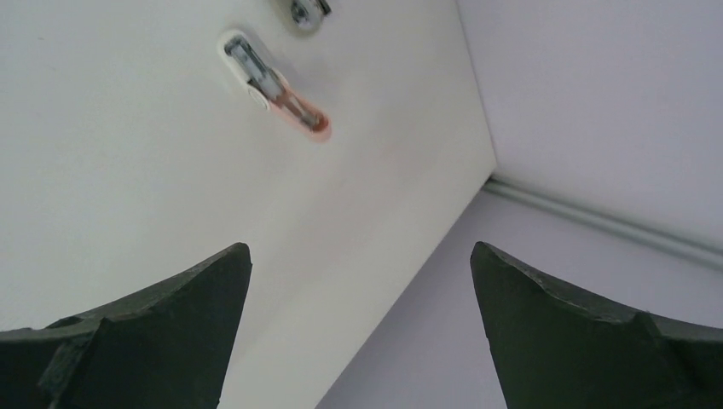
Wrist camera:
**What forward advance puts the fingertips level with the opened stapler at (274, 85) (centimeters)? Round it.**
19 cm

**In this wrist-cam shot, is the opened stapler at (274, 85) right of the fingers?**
no

